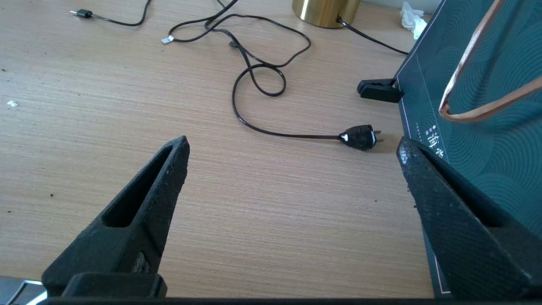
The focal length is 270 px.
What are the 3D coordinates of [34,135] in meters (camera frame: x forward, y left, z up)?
(0.322, 0.284, 0.022)

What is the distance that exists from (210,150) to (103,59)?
226mm

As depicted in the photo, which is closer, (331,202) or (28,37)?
(331,202)

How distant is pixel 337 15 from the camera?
0.505 m

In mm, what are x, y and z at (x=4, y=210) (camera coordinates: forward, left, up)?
(274, 272, -58)

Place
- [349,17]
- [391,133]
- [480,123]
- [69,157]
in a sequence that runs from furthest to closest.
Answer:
1. [349,17]
2. [391,133]
3. [69,157]
4. [480,123]

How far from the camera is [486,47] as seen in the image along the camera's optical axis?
0.853 feet

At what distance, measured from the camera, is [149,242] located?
0.079 meters

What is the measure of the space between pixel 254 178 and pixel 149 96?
19.0 cm

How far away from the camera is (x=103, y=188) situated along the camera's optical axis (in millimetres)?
298

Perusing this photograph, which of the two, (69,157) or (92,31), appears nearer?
(69,157)

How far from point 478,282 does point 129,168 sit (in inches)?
12.91

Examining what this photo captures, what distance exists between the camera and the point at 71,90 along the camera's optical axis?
36.4 centimetres

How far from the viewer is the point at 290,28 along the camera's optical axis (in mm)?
500

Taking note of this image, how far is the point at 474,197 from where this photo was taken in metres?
0.080

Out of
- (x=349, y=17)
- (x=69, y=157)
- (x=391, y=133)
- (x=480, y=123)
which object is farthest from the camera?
(x=349, y=17)

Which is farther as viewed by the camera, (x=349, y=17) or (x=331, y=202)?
(x=349, y=17)

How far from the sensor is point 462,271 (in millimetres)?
77

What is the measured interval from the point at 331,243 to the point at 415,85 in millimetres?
260

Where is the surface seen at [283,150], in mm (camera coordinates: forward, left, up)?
(356, -15, 5)

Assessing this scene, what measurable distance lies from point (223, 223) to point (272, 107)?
0.180m

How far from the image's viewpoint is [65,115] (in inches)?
13.48
